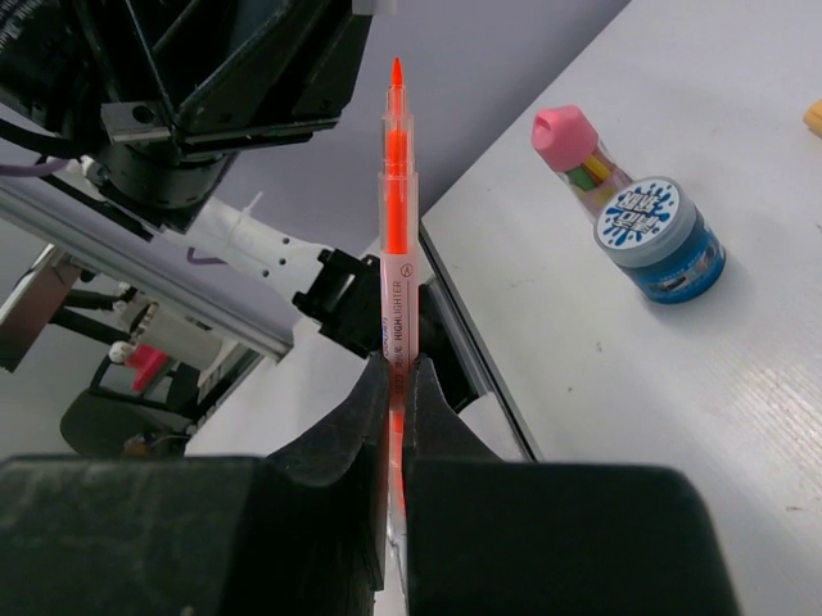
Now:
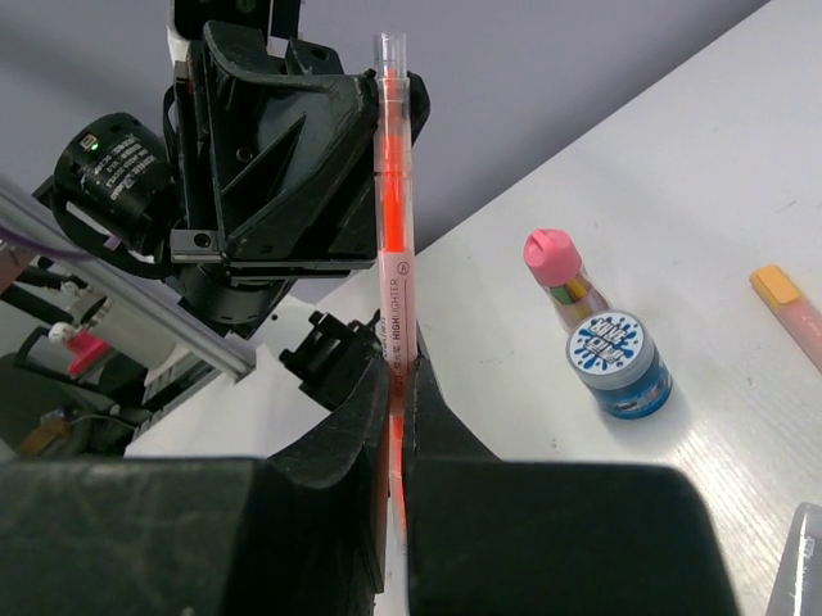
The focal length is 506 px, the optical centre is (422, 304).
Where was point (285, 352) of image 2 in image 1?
[298, 294]
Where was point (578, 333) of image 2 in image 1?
[605, 213]
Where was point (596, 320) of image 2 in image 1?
[624, 194]
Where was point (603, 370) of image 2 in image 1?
[637, 242]
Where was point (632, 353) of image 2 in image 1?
[668, 215]
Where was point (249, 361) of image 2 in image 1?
[288, 341]
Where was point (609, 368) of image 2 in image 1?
[644, 238]
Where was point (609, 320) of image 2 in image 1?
[638, 190]
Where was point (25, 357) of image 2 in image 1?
[97, 385]
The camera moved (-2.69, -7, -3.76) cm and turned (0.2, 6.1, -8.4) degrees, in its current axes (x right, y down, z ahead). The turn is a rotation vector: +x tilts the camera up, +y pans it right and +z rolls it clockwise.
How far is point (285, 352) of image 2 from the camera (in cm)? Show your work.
Same point in image 1: (298, 294)
Lens distortion: small
Without the rotation = (298, 294) rotated by (-0.2, -6.1, 8.4) degrees = (242, 273)
Parallax in y = 273 - 352 = -79 px
Pixels from centre = 273 - 304 = -31 px
Depth = (focal length × move down - pixels from centre × move ahead) / parallax = (506 × (-7) - (-31) × (-3.76)) / (-79) = (-3542 - 116.56) / (-79) = -3658.56 / (-79) = 46.3 cm
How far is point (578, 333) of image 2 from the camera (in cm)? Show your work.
Same point in image 1: (605, 213)
Lens distortion: small
Without the rotation = (605, 213) rotated by (-0.2, -6.1, 8.4) degrees = (557, 241)
Parallax in y = 241 - 333 = -92 px
Pixels from centre = 241 - 304 = -63 px
Depth = (focal length × move down - pixels from centre × move ahead) / parallax = (506 × (-7) - (-63) × (-3.76)) / (-92) = (-3542 - 236.88) / (-92) = -3778.88 / (-92) = 41.1 cm
